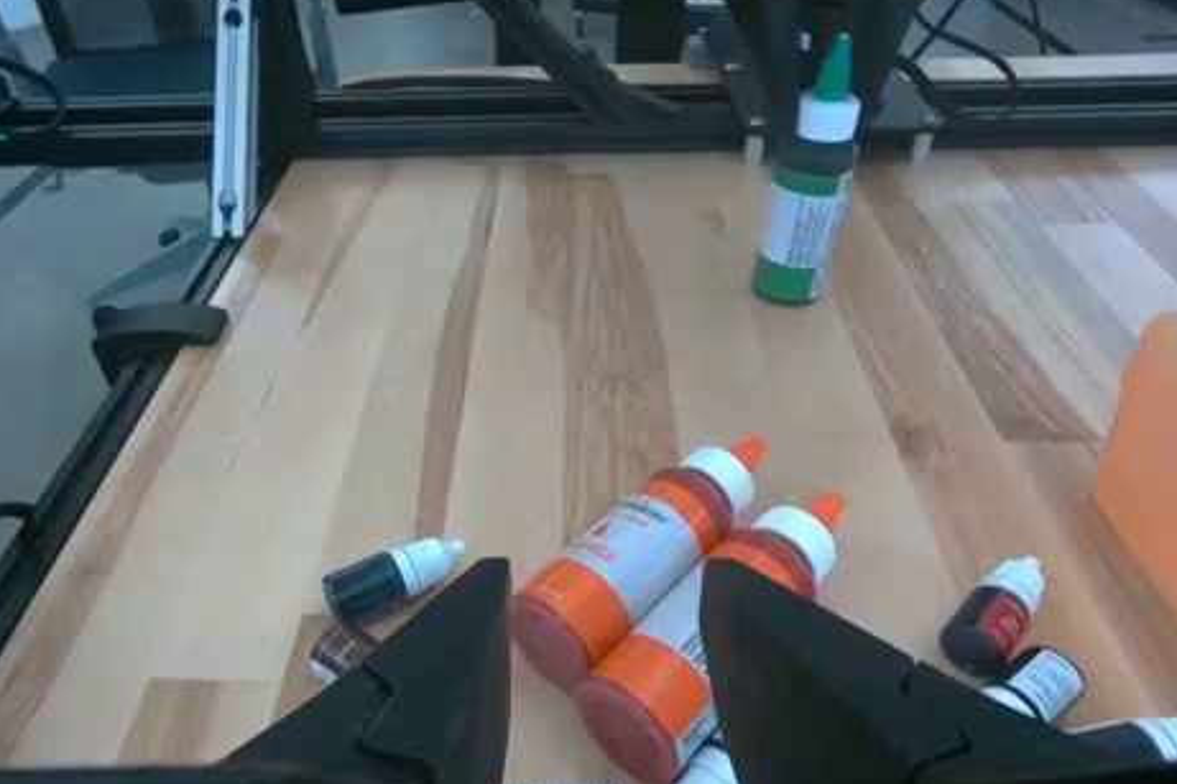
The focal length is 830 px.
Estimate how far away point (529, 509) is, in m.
0.32
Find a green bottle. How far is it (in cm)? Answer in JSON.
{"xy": [813, 172], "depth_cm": 36.9}
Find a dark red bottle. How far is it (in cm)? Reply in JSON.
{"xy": [981, 634], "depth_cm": 24.6}
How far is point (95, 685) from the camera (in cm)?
26.3
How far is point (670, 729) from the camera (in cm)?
21.4
